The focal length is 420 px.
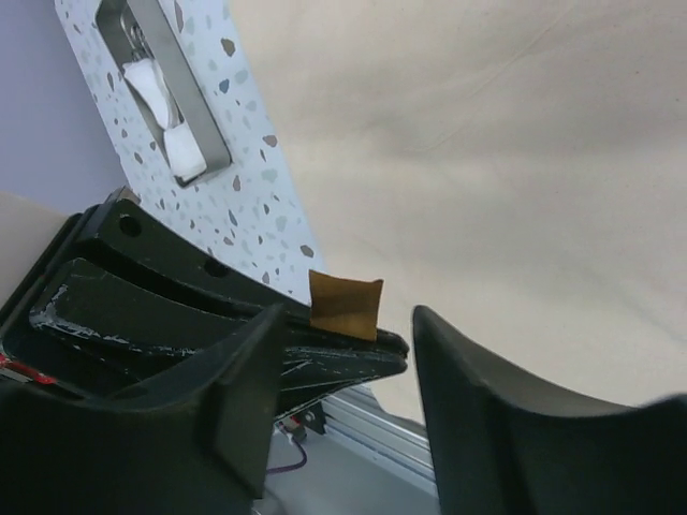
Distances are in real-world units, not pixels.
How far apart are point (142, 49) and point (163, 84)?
0.064 meters

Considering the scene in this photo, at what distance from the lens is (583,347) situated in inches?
10.98

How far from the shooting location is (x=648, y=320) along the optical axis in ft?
0.801

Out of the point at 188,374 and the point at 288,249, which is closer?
the point at 188,374

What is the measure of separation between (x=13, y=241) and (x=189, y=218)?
0.457 metres

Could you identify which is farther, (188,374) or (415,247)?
(415,247)

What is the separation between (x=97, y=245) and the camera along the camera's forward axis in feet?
0.446

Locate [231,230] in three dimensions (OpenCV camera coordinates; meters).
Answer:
(-0.148, -0.042, 0.516)

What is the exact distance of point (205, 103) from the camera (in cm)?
42.9

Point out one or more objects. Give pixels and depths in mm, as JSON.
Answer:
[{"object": "silver tin", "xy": [162, 87], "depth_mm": 430}]

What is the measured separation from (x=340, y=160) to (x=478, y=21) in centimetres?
14.7

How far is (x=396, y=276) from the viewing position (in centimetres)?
36.4

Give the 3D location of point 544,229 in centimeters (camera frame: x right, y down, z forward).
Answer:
(11.9, -2.2, 26.1)

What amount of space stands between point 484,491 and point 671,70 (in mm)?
214

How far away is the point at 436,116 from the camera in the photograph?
27.4 cm

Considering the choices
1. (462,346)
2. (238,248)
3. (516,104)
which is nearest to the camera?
(462,346)

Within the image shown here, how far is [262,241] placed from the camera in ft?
1.586

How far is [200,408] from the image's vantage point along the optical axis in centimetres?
6.5
